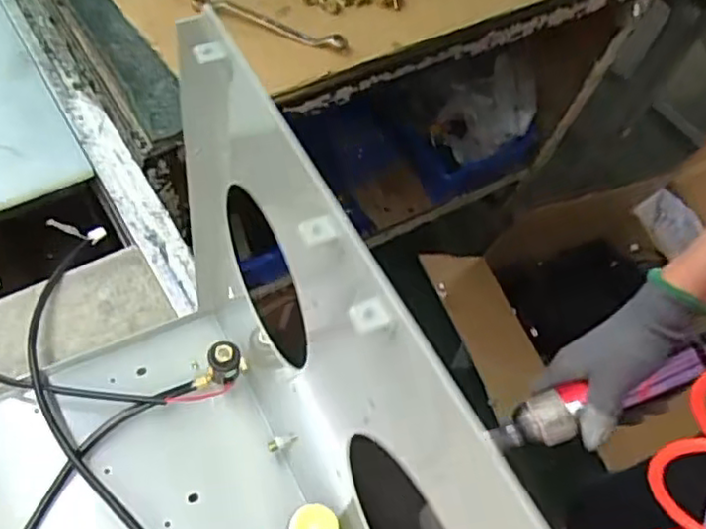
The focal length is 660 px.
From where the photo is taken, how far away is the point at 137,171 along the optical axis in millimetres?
642

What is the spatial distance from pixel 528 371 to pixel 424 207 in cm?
35.8

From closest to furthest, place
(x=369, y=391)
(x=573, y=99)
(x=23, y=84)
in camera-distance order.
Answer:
(x=369, y=391)
(x=23, y=84)
(x=573, y=99)

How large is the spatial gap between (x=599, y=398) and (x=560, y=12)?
1.886ft

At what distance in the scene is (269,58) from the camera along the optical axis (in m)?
0.710

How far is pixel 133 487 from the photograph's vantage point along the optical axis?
17.91 inches

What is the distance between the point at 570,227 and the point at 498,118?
1.181ft

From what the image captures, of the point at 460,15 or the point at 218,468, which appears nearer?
the point at 218,468

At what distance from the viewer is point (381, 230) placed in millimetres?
1135

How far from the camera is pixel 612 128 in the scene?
1.192 metres

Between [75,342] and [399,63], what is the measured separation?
475 millimetres

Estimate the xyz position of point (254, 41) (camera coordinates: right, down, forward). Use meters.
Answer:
(-0.110, -0.244, 0.726)

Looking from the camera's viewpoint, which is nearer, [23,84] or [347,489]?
[347,489]

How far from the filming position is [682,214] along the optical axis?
135.5cm

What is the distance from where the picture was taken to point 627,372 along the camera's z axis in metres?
0.515

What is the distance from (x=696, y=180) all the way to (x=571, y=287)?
309 millimetres

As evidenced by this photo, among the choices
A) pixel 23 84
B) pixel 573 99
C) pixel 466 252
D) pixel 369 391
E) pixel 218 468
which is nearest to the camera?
pixel 218 468

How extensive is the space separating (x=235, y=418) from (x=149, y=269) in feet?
0.570

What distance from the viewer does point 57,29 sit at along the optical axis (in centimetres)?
73.0

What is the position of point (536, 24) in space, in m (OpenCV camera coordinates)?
(0.229, -0.304, 0.879)

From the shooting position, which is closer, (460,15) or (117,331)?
(117,331)

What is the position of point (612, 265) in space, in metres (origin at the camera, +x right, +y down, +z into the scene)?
(0.544, 0.006, 1.466)

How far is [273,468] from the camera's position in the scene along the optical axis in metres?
0.488
